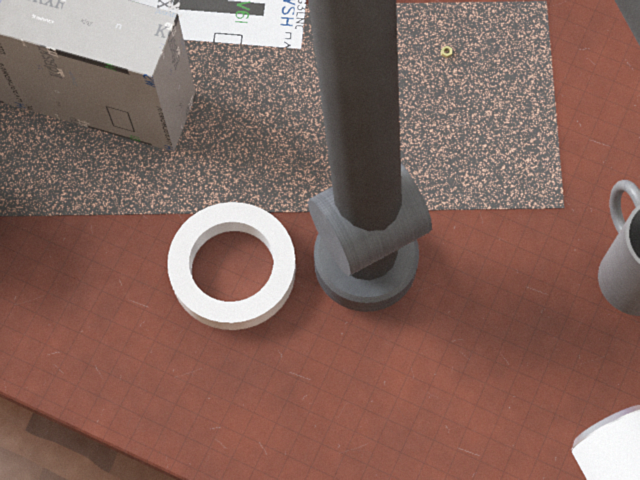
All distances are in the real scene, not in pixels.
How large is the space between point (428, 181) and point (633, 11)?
0.747 metres

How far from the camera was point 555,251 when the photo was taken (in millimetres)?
1141

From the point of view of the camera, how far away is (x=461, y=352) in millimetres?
1109

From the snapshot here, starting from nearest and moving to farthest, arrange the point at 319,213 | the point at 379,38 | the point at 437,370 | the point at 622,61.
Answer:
the point at 379,38, the point at 319,213, the point at 437,370, the point at 622,61

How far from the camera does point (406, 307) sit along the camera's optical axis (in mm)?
1124

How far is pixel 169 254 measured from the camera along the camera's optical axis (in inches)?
43.91

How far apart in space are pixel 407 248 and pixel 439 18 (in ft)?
0.840

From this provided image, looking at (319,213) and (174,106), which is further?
(174,106)

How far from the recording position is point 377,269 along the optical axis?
1.074 m

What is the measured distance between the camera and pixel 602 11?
1.226 metres

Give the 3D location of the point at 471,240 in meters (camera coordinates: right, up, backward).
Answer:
(0.139, 0.000, -1.145)

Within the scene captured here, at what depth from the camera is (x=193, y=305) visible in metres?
1.099

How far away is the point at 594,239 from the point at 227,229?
0.336 metres

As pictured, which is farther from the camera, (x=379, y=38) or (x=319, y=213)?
(x=319, y=213)

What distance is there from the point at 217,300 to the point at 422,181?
224 mm

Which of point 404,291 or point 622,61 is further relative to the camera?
point 622,61

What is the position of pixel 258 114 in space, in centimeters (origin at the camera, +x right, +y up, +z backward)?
(-5.8, 11.9, -118.9)

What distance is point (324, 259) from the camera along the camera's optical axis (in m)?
1.103

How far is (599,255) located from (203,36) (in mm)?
432

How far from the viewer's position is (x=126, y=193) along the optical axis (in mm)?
1162

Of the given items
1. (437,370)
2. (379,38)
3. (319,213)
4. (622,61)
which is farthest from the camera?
(622,61)

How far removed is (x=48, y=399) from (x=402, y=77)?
446 millimetres

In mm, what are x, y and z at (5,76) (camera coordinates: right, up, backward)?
(-284, 148, -1131)
